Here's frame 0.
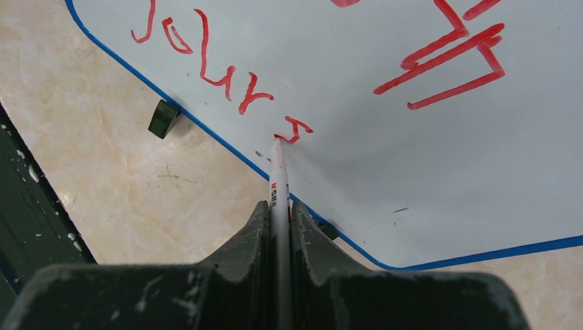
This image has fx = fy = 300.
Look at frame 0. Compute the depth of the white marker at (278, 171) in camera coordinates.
158 millimeters
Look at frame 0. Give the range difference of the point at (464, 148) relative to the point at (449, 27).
29 millimeters
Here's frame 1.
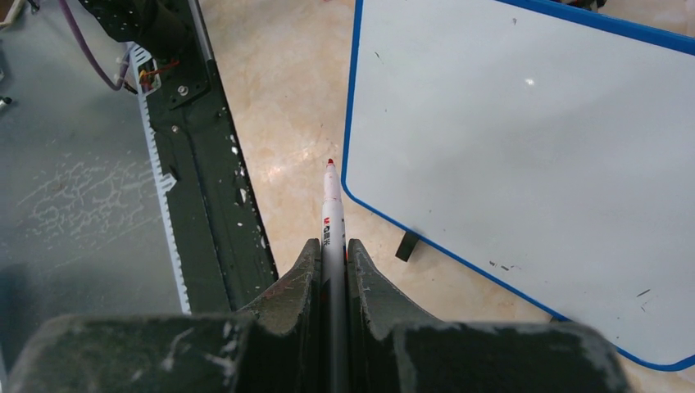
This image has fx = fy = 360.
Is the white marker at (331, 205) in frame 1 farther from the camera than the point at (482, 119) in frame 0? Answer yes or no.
yes
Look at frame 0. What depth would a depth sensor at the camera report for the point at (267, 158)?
205 millimeters
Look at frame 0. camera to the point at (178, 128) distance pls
240 millimeters
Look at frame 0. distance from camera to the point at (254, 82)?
162 millimeters
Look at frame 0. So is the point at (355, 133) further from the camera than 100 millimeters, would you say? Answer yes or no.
yes
